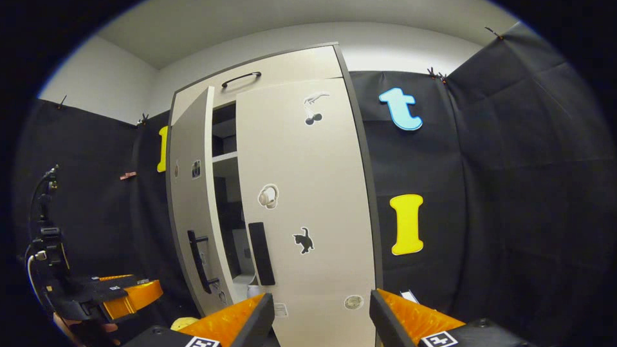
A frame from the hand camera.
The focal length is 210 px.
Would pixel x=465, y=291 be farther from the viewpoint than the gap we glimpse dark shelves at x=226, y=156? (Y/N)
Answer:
Y
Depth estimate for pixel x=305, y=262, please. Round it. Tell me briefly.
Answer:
Maybe 39 cm.
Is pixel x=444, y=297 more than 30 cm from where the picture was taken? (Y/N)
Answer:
Y
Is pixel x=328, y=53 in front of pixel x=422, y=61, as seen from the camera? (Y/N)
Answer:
Y
